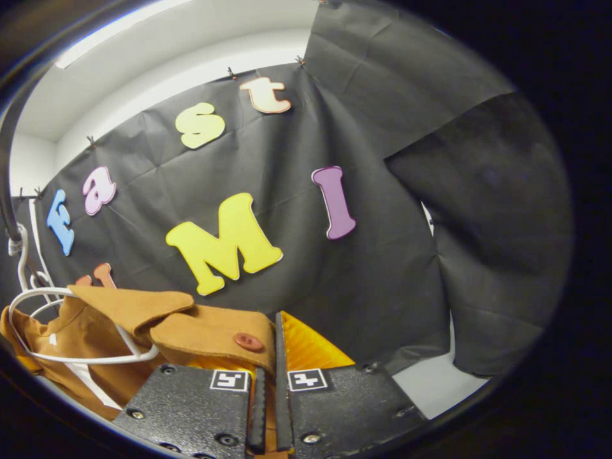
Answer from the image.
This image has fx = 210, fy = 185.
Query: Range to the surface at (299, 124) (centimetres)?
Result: About 77.4 cm.
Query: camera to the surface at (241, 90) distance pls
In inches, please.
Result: About 29.1 in.
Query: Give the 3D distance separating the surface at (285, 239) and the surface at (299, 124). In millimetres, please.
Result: About 556 mm.
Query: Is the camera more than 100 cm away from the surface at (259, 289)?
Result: No.
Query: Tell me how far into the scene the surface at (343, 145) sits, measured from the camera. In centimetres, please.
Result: About 79.3 cm.
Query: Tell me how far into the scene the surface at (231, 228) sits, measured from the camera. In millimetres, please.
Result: About 688 mm.
